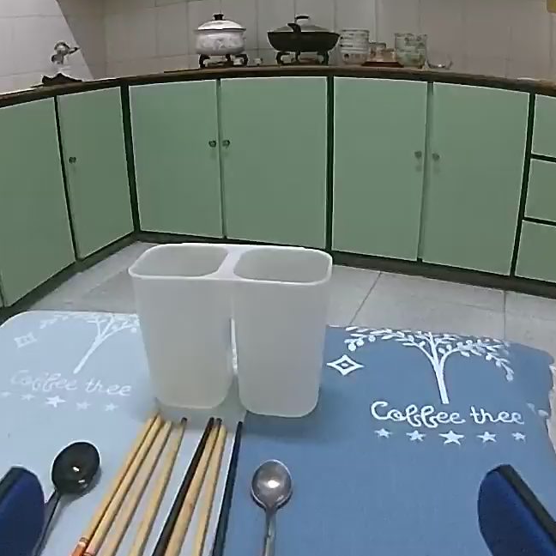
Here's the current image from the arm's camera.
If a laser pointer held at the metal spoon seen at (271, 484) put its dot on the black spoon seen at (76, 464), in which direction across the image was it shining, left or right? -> Left
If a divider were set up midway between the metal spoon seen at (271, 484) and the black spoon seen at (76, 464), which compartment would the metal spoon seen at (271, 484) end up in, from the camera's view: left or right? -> Right
